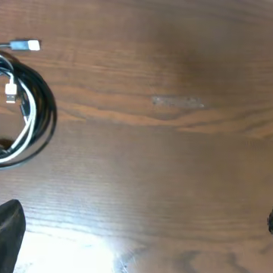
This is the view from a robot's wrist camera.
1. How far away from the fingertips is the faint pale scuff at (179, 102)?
12.3 in
